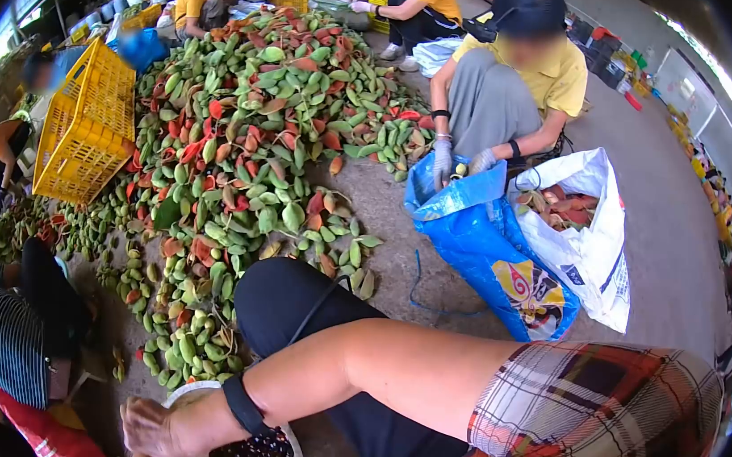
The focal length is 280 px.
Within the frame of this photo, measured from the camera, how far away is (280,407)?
0.659 ft

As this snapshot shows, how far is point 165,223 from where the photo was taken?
2.289 ft

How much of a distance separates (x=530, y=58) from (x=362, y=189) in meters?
0.722

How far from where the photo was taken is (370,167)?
103.4 centimetres

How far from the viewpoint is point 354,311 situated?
0.327m

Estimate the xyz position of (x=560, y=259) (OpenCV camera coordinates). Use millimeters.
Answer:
(546, 80, 627)

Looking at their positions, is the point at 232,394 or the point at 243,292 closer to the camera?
the point at 232,394

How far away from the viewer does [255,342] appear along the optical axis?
0.294 meters

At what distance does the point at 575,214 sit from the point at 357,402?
0.879m

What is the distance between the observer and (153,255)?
2.483 feet

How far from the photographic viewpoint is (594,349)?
99 mm

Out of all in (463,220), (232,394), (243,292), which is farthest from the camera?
(463,220)

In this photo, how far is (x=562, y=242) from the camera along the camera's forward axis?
56.7 centimetres

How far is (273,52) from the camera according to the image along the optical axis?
0.758 meters

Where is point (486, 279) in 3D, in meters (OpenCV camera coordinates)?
(0.360, 0.149, 0.751)

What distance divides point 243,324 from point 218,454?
0.510 m

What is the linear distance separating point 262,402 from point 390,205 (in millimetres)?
809

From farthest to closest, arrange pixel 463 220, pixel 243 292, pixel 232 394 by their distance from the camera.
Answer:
1. pixel 463 220
2. pixel 243 292
3. pixel 232 394

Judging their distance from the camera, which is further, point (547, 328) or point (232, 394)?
point (547, 328)

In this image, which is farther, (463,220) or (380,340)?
(463,220)

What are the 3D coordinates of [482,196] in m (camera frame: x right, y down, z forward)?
(0.307, -0.087, 0.675)

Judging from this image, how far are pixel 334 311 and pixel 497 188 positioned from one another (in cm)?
60.0

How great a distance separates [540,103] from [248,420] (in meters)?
1.005
